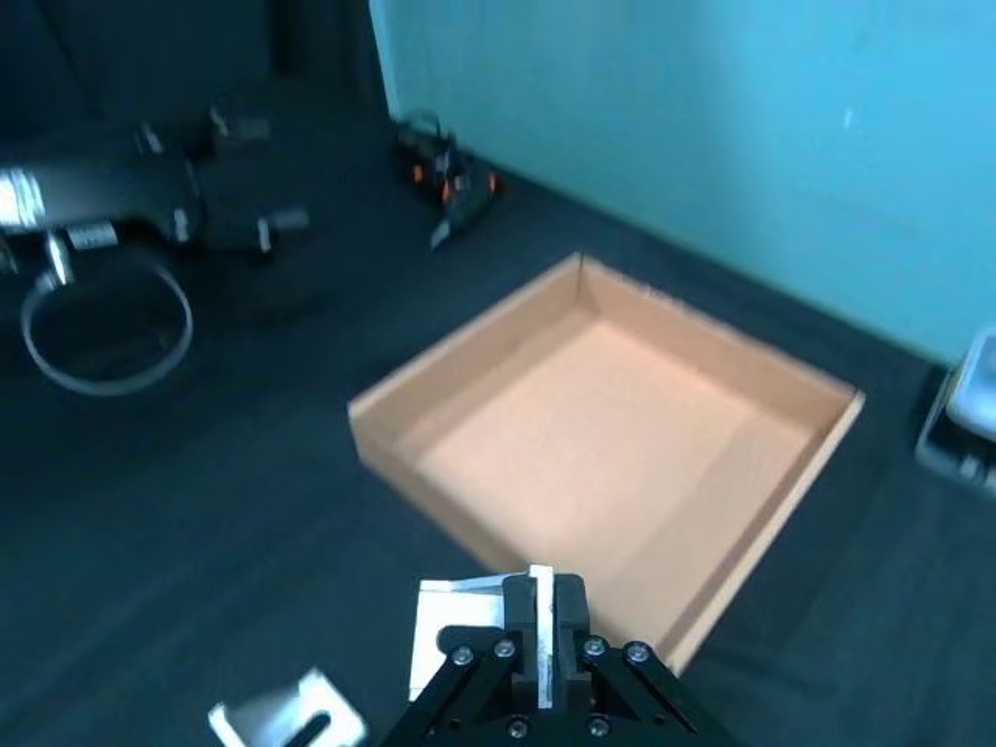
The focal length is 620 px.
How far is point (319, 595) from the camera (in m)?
0.290
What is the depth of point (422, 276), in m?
0.474
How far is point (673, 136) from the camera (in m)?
0.759
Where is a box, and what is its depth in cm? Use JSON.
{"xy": [596, 431], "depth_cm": 36.4}
